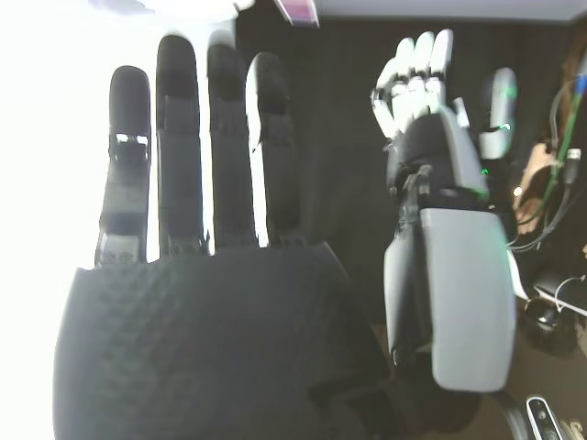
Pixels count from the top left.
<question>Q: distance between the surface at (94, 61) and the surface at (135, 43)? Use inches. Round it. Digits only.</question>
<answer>3</answer>
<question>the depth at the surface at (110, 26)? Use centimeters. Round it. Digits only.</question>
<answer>43</answer>
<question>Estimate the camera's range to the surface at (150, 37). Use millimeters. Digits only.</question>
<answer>475</answer>
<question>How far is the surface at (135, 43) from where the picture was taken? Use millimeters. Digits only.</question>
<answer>458</answer>
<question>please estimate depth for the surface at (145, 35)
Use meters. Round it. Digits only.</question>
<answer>0.47</answer>
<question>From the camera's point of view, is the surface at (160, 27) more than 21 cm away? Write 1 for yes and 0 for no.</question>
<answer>1</answer>
